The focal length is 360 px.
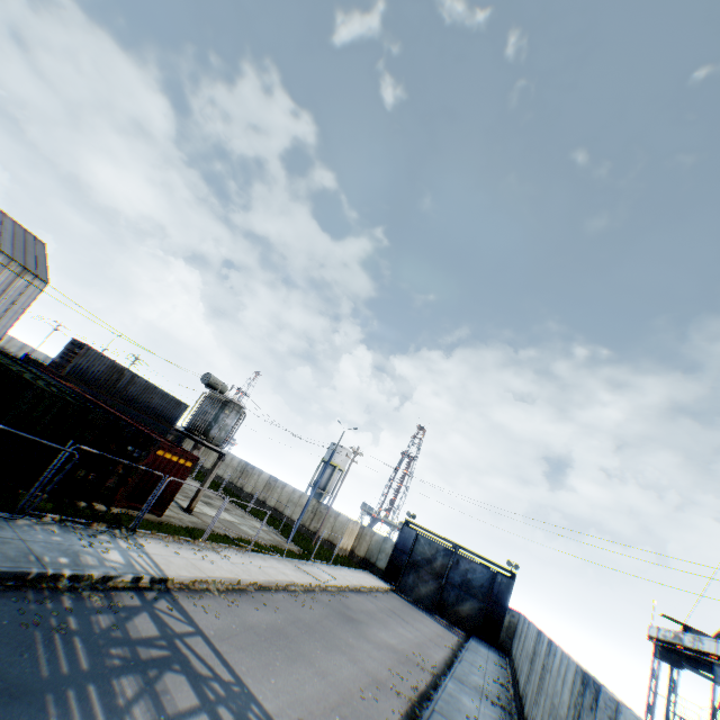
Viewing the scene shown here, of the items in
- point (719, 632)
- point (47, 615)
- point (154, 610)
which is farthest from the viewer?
point (719, 632)

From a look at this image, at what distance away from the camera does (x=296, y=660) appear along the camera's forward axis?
411 inches

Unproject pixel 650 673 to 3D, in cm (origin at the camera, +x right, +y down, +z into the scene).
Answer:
(2108, 2271, 2609)

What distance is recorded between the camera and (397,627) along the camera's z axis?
20.7 meters

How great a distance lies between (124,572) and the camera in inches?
386

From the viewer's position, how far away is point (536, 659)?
48.6 feet

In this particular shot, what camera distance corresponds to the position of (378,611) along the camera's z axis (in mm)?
22078

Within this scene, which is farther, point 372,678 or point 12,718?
point 372,678

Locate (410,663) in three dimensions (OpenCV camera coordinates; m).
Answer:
(2.17, 13.11, 15.57)

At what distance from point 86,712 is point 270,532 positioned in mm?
24401

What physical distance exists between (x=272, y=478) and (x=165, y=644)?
3448cm

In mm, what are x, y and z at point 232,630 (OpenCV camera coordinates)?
(-3627, 7686, 10227)

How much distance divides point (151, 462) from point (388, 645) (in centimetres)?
1348

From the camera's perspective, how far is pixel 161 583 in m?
10.7

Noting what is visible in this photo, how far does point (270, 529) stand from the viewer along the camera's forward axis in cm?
2983

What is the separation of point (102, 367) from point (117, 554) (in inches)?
1011

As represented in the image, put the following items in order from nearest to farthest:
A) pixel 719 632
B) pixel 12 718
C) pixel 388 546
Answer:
pixel 12 718, pixel 719 632, pixel 388 546

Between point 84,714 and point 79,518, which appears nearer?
point 84,714

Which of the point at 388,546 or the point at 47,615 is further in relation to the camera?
the point at 388,546

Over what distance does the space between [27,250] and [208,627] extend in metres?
59.1

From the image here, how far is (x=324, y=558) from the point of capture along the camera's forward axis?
28.9m

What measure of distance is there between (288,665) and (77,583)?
19.2 feet

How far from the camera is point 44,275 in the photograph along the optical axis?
46875mm
